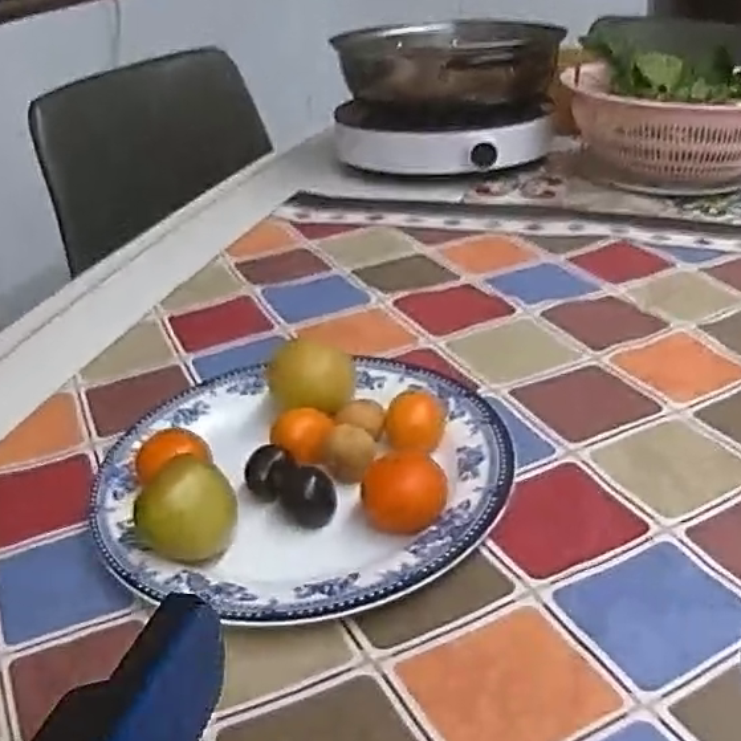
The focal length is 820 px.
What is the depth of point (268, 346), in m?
0.534
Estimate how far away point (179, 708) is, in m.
0.099
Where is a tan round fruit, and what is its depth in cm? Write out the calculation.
Pixel: (312, 377)
Endpoints: (267, 371), (355, 379)
Span in pixels = √((355 − 267)² + (379 − 371)²) = 88 px
Real span ≈ 4.8 cm
Depth = focal length × real span ÷ span in pixels = 820 × 4.8 ÷ 88 = 44.7 cm
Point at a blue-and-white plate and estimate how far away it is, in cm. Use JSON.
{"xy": [283, 574], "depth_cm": 34.5}
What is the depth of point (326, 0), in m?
1.884
